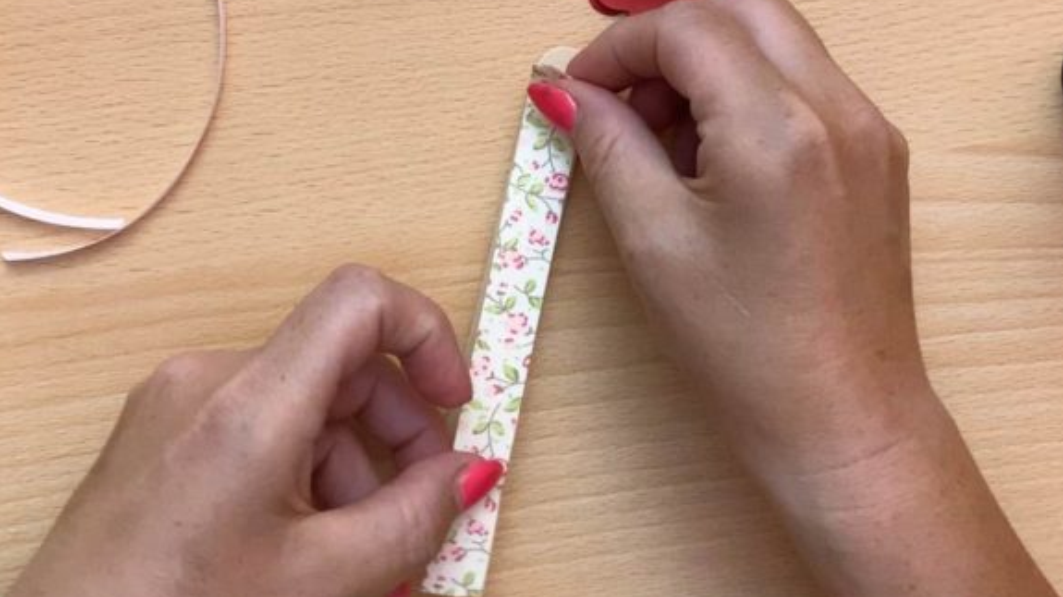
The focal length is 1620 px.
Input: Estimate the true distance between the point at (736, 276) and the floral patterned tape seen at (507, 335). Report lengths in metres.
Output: 0.070
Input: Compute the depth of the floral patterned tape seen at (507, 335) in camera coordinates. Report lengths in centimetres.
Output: 44.1
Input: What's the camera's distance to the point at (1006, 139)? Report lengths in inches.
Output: 18.4
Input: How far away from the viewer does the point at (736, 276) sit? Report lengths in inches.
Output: 16.0
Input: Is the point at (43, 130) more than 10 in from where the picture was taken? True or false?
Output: true
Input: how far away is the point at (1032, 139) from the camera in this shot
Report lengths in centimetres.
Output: 46.7
